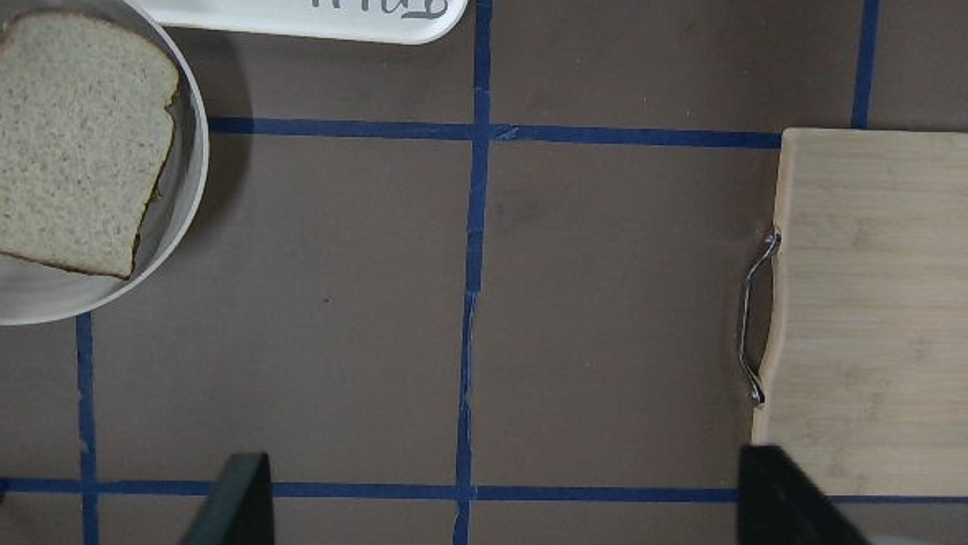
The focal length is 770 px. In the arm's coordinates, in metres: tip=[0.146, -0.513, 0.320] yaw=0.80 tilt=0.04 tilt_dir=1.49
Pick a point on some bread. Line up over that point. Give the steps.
Bread: at (52, 152)
Spot straight below the gripper: (447, 238)
Error right in the image ~ -0.220 m
Error up in the image ~ 0.061 m
Image right, in the arm's axes = (cos(yaw), sin(yaw)) = (cos(0.80), sin(0.80)) = (0.697, 0.717)
Image up, in the arm's axes = (-sin(yaw), cos(yaw)) = (-0.717, 0.697)
Move = error right * image right + error up * image up = -0.220 * (0.697, 0.717) + 0.061 * (-0.717, 0.697) = (-0.197, -0.115) m
Goal = tip + move = (0.146, -0.513) + (-0.197, -0.115) = (-0.051, -0.628) m
Length of the move = sqrt((-0.197)**2 + (-0.115)**2) = 0.228 m
Lined up before the move (within 0.02 m)? 0.228 >= 0.02, so no
